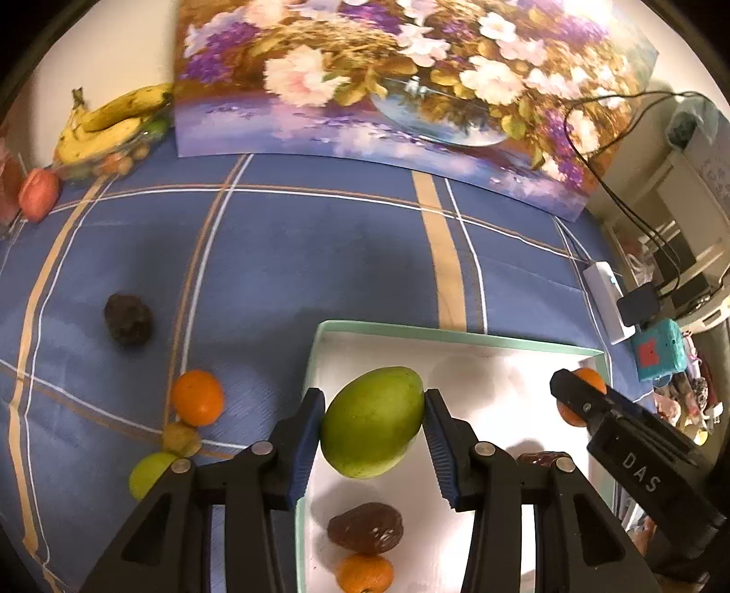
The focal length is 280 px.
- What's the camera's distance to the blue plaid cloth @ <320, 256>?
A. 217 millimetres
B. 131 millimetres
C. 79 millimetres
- A.
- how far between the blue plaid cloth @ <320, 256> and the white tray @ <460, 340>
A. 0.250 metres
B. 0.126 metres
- B.
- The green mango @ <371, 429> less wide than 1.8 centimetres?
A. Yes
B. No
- B.
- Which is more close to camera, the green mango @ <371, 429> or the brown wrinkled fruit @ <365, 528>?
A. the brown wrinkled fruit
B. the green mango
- B.
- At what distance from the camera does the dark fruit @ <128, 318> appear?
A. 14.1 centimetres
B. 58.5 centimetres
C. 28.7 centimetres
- A.
